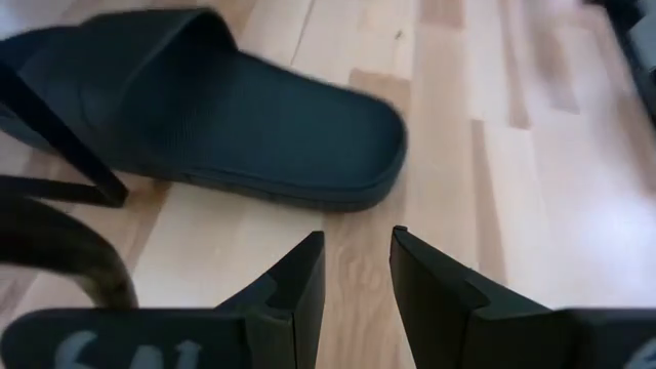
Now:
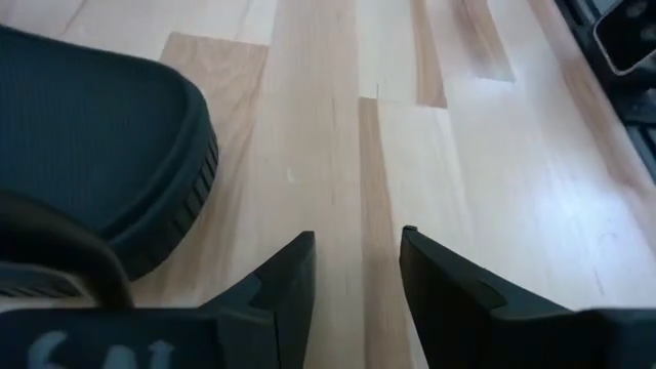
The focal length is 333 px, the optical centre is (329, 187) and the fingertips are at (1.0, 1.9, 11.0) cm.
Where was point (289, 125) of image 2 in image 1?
[428, 135]
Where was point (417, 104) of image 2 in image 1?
[509, 125]
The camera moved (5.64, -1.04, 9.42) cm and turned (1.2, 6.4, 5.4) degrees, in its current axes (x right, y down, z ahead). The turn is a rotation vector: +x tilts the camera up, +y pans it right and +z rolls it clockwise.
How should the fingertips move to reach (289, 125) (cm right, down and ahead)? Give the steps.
Match in image 1: (428, 135)
Lens distortion: small
Without the rotation = (428, 135) rotated by (-1.2, -6.4, -5.4) degrees = (384, 136)
Parallax in x = 384 − 289 = 95 px
Pixels from centre = 384 − 329 = 55 px
Depth = (focal length × move right − pixels from centre × move ahead) / parallax = (333 × 5.64 − 55 × 9.42) / 95 = (1878.12 − 518.1) / 95 = 1360.02 / 95 = 14.3 cm
Right of the camera = (x − centre x) × depth / focal length = (289 − 329) × 14.3 / 333 = -1.7 cm
Down from the camera = (y − centre y) × depth / focal length = (125 − 187) × 14.3 / 333 = -2.7 cm
From the fingertips = (right, down, depth) − fingertips = (-1.7, -2.7, 14.3) − (1.0, 1.9, 11.0) = (-2.7, -4.6, 3.3) cm
Would the fingertips close on that exact spot? no
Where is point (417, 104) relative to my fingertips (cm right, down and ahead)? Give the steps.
Match in image 1: (509, 125)
Lens distortion: small
Without the rotation = (509, 125) rotated by (-1.2, -6.4, -5.4) degrees = (457, 121)
Parallax in x = 457 − 417 = 40 px
Pixels from centre = 457 − 329 = 128 px
Depth = (focal length × move right − pixels from centre × move ahead) / parallax = (333 × 5.64 − 128 × 9.42) / 40 = (1878.12 − 1205.76) / 40 = 672.36 / 40 = 16.8 cm
Right of the camera = (x − centre x) × depth / focal length = (417 − 329) × 16.8 / 333 = 4.4 cm
Down from the camera = (y − centre y) × depth / focal length = (104 − 187) × 16.8 / 333 = -4.2 cm
From the fingertips = (right, down, depth) − fingertips = (4.4, -4.2, 16.8) − (1.0, 1.9, 11.0) = (3.4, -6.1, 5.8) cm
Would the fingertips close on that exact spot? no
